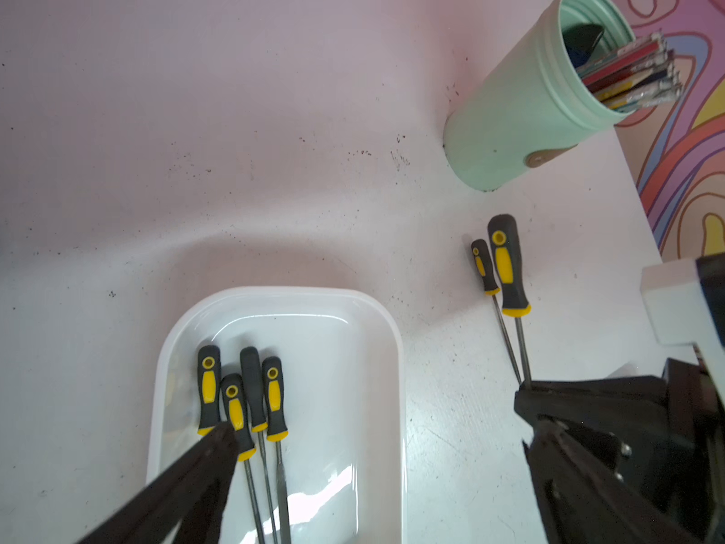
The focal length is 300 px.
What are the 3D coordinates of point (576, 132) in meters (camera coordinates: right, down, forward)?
(0.184, -0.112, 0.247)

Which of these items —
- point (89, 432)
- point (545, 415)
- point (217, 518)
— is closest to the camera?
point (217, 518)

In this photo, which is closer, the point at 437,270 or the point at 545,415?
the point at 545,415

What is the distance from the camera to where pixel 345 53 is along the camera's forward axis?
1.110 ft

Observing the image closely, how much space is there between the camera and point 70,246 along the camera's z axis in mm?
242

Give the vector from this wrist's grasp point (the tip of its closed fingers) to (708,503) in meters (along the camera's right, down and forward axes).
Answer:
(0.162, 0.057, 0.042)

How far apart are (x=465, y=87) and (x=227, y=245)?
34.4cm

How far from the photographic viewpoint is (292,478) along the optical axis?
0.867ft

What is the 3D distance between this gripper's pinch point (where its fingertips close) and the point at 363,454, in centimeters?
21.7

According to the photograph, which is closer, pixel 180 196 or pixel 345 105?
pixel 180 196

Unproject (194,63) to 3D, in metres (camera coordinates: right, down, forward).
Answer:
(-0.153, -0.180, 0.288)

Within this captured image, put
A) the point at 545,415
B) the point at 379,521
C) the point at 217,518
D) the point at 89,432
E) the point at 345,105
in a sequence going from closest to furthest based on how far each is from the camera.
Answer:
the point at 217,518, the point at 545,415, the point at 89,432, the point at 379,521, the point at 345,105

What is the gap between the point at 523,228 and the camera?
0.383 m

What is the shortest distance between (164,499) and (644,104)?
336 mm

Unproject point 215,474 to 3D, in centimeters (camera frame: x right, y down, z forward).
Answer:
(-4.0, 5.2, 8.7)

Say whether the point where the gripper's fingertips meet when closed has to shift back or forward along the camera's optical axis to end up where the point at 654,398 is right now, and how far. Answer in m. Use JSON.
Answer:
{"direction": "forward", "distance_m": 0.070}

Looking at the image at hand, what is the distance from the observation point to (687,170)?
0.457m

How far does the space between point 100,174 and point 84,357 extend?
0.132 meters

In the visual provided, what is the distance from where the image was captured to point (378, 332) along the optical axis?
26.6 cm

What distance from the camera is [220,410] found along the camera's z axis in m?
0.253

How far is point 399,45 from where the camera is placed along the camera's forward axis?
362mm

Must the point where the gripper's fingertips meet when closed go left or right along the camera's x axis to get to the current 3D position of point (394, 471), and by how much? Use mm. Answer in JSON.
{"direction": "right", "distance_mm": 20}

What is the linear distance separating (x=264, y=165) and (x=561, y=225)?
0.390 meters

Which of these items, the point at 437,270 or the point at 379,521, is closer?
the point at 379,521

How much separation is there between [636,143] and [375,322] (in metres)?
0.598

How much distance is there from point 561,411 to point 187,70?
15.74 inches

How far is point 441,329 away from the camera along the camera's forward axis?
0.326m
